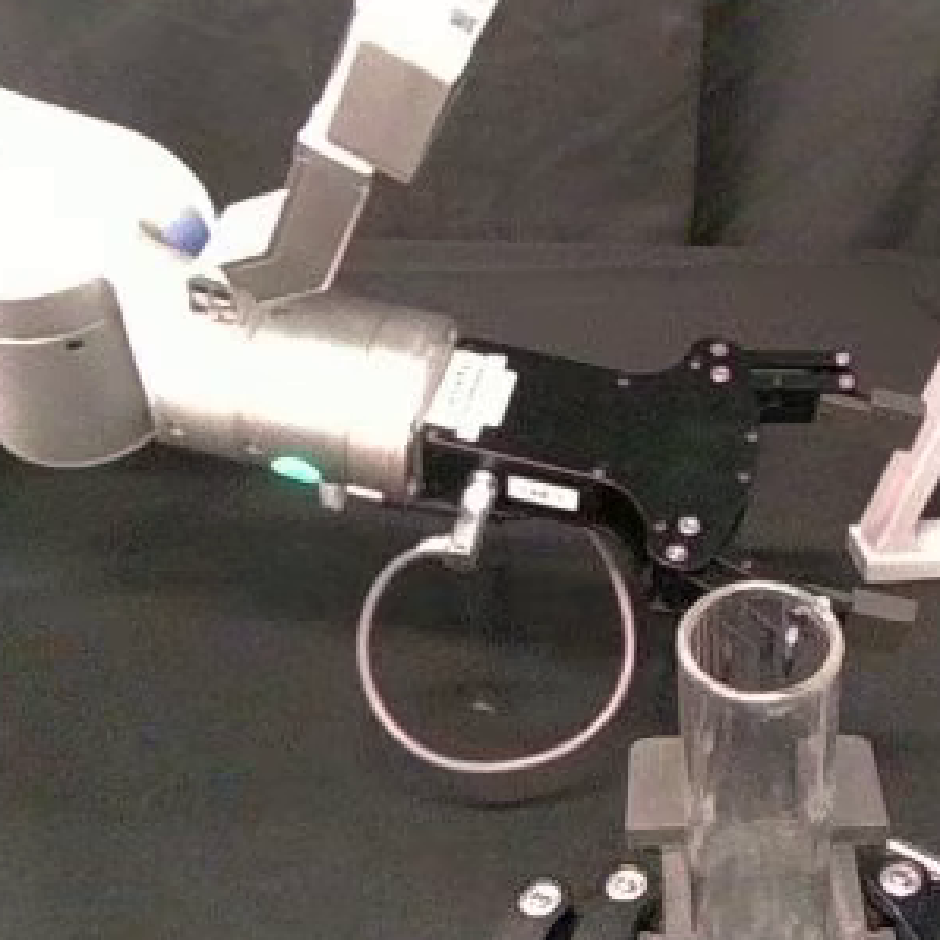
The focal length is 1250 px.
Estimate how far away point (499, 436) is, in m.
0.363
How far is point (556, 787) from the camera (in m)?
0.402
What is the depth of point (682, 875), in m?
0.137
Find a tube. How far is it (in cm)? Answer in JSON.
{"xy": [761, 645], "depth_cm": 13.9}
